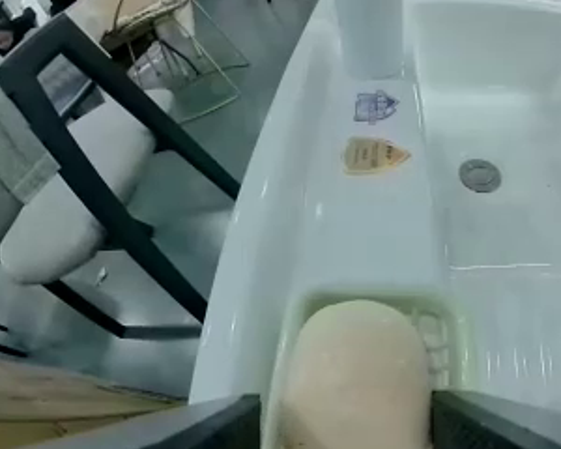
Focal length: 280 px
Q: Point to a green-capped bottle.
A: Not in frame.
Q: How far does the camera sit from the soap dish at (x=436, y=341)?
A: Roughly 11.1 centimeters.
